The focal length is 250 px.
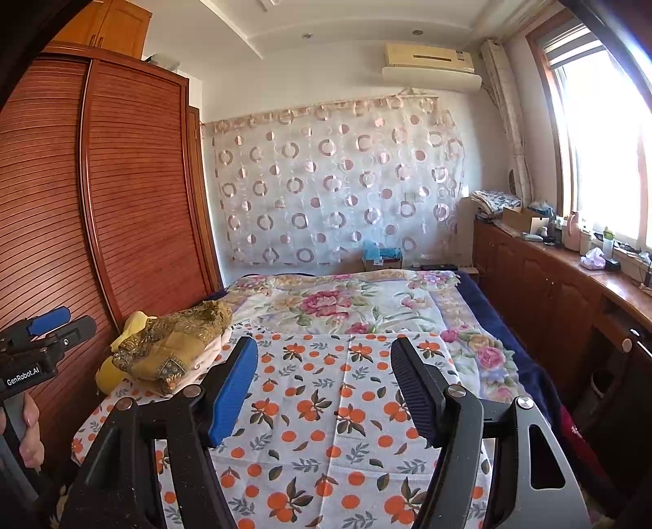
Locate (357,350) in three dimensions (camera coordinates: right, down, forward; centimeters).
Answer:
(6.0, 13.0, 42.2)

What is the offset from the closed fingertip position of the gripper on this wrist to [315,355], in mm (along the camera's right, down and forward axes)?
(-15, 103, 301)

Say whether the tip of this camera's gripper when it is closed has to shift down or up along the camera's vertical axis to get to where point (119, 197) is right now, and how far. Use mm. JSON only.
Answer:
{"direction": "up", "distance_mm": 344}

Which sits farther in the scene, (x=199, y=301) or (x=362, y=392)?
(x=199, y=301)

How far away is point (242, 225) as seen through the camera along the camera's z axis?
222.6 centimetres

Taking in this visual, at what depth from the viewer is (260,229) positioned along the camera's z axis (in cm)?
222.3

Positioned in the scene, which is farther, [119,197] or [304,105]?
[304,105]

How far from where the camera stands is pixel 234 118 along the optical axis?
1878mm

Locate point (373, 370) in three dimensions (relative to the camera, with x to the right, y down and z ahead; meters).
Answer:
(0.080, 0.148, 0.373)

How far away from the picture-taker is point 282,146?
194.7cm

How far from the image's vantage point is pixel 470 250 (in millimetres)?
2051

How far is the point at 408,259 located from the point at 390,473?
6.827ft

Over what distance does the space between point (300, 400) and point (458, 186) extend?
7.177ft

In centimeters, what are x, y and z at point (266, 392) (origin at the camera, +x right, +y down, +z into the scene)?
(-8.7, 18.0, 35.3)

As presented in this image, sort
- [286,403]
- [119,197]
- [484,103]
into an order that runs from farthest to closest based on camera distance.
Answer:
[484,103] > [119,197] > [286,403]

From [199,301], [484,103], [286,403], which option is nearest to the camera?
[286,403]

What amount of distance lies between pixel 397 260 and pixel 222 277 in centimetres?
168.6

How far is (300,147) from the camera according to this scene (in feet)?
6.36

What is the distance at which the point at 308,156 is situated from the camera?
1.96m

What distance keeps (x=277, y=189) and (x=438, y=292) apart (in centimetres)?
157.8

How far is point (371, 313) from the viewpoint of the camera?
1075 millimetres

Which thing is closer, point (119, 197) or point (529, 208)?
point (119, 197)

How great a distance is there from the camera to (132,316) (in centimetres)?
67.7

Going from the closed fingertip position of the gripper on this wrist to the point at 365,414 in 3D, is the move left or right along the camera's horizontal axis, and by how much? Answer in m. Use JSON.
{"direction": "right", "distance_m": 0.054}

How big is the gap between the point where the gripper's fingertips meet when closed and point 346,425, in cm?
21.5

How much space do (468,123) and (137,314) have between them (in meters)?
2.65

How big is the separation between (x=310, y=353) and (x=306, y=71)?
2.35 m
